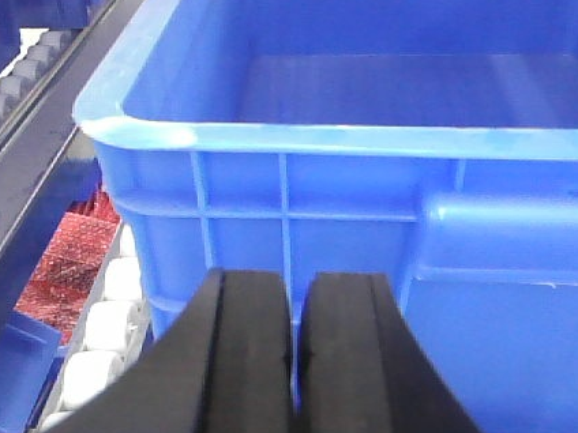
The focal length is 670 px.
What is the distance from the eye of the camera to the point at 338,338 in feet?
0.318

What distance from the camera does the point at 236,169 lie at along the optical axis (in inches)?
8.24

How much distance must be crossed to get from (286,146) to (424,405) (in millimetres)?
126

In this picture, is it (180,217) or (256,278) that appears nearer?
(256,278)

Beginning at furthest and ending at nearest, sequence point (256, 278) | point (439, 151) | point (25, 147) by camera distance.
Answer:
1. point (25, 147)
2. point (439, 151)
3. point (256, 278)

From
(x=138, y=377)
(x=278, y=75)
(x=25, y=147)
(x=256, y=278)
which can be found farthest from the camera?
(x=278, y=75)

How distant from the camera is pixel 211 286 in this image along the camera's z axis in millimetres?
112

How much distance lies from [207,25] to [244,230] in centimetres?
20.5

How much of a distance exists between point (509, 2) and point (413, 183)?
42.6cm

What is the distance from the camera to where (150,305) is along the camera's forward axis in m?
0.260

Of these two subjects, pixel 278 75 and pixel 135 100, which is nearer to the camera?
pixel 135 100

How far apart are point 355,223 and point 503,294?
0.196 feet

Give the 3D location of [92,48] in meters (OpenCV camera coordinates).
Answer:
(-0.190, -0.162, 0.637)

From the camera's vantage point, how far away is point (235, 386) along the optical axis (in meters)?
0.090

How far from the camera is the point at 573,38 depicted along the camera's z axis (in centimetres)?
58.3

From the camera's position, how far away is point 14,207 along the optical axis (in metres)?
0.434

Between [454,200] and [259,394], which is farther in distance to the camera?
[454,200]

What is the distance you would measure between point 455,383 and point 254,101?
0.335 meters

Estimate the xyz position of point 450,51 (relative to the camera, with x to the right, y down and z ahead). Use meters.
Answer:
(0.146, -0.150, 0.605)

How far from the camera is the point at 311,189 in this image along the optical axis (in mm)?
214

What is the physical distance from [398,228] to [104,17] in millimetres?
555

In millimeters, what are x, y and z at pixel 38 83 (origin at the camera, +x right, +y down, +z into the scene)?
(-219, -116, 580)

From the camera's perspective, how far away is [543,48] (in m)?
0.595
